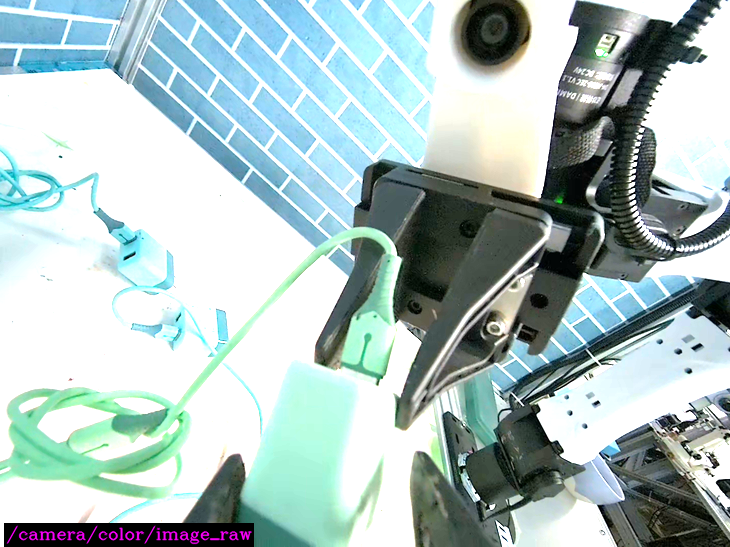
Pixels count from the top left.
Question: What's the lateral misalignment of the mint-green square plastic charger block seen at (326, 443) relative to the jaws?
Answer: That's 1 mm to the right.

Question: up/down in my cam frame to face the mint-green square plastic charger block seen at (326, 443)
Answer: Up, toward the mint-green square plastic charger block seen at (326, 443).

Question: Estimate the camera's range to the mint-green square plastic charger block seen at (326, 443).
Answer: The mint-green square plastic charger block seen at (326, 443) sits about 82 mm away.

